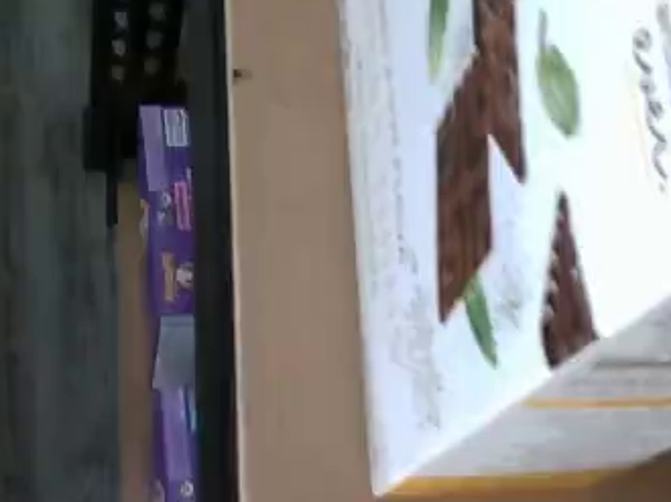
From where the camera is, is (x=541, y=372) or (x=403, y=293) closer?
(x=541, y=372)

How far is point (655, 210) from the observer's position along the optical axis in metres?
0.14

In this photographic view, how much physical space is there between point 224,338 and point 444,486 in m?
0.07

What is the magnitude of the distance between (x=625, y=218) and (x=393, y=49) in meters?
0.12

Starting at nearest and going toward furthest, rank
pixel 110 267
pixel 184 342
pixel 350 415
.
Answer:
pixel 350 415 < pixel 184 342 < pixel 110 267

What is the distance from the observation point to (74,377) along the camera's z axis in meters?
0.99

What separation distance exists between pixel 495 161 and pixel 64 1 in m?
0.98

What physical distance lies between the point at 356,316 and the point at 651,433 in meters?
0.09

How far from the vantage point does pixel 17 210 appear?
1030 millimetres

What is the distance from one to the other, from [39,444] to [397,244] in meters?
0.77

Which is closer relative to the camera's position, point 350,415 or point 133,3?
point 350,415

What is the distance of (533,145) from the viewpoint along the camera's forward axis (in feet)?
0.56

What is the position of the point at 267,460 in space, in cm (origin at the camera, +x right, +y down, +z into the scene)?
(-1.5, 4.6, 27.0)

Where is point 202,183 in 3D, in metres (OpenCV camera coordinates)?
(-0.036, -0.018, 0.341)

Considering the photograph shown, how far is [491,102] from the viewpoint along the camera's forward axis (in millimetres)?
190

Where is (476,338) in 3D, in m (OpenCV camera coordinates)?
(0.023, 0.014, 0.197)

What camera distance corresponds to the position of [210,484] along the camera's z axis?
0.30 metres

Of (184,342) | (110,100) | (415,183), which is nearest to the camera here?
(415,183)

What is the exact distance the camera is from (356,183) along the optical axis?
0.952 ft

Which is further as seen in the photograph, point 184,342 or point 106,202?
point 106,202

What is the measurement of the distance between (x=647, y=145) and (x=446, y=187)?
0.246 feet

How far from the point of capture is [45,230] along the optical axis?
1028 millimetres

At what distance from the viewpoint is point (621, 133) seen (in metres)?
0.14
